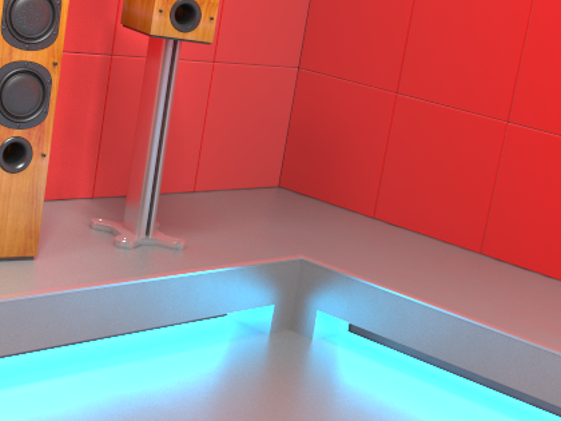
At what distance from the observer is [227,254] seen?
3.75 meters

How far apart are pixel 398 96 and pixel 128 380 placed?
179cm

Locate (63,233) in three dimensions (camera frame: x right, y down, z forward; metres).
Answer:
(-0.66, 0.07, 3.68)

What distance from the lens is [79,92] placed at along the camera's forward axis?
13.2 ft

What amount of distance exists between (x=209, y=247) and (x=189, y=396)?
0.69m

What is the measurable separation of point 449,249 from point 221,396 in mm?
1397

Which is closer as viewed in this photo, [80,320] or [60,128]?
[80,320]

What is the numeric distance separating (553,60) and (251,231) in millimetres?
1216

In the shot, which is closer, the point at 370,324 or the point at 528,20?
the point at 370,324

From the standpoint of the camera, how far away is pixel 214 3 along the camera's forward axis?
3.56m

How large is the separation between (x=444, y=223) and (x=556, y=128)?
0.59 m

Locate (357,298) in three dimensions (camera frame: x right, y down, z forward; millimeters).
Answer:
(243, 278, 3730)

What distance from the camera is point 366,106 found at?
4.65 metres

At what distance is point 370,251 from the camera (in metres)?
4.10

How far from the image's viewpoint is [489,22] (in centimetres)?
427

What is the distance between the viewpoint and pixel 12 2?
3.11m

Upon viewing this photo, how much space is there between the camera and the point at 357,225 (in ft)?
14.7

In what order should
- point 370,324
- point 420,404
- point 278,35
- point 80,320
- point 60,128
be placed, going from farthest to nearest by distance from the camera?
point 278,35
point 60,128
point 370,324
point 420,404
point 80,320

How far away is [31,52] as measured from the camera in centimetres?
318

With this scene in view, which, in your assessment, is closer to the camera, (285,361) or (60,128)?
(285,361)

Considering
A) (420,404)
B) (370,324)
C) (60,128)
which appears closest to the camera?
(420,404)

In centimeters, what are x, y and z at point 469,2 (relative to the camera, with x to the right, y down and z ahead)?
(69, -77, 432)

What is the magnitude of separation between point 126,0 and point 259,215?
1044 mm
